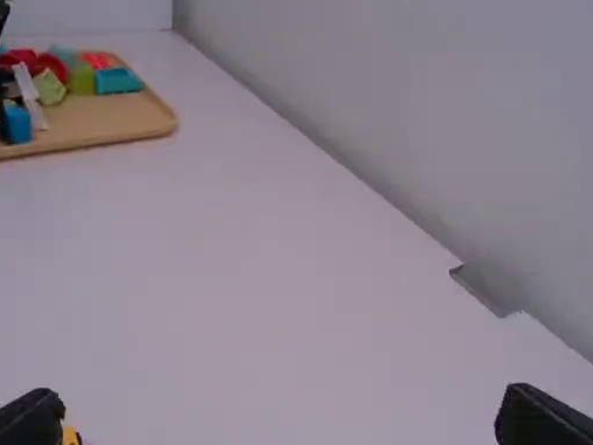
What is the depth value of pixel (536, 63)? Roughly is fine.
39 centimeters.

What is the depth value of pixel (369, 361)? Roughly is fine.
34 centimeters.

What is the depth value of pixel (88, 197)? Roughly is fine.
43 centimeters.

What is the depth value of pixel (30, 90)? Roughly is fine.
52 centimeters.

What is the depth value of pixel (460, 398)? Roughly is fine.
33 centimeters.

What is the depth value of pixel (538, 138)? Roughly is fine.
40 centimeters.

Need depth of pixel (75, 308) from the camera. Roughly is fine.
33 centimeters.

